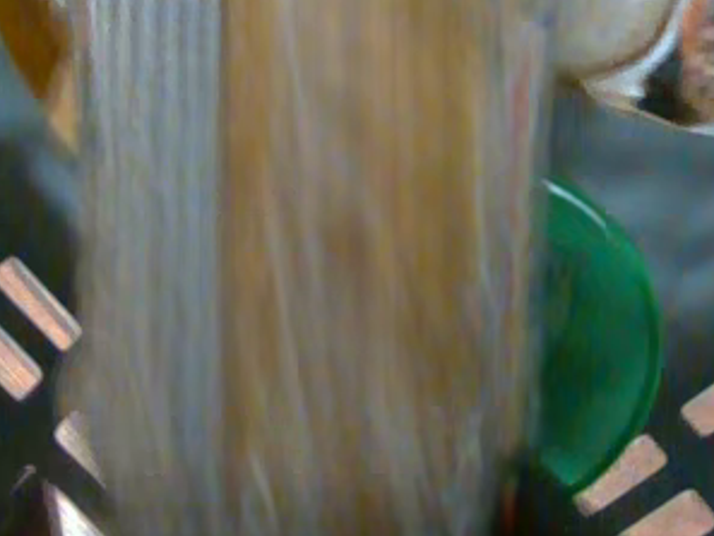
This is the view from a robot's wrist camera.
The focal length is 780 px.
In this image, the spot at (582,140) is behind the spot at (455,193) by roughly thirteen centimetres.
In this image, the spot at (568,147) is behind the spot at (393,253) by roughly thirteen centimetres.
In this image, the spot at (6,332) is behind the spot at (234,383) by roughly nine centimetres.
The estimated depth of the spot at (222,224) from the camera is eight centimetres.
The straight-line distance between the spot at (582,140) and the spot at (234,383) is fifteen centimetres.
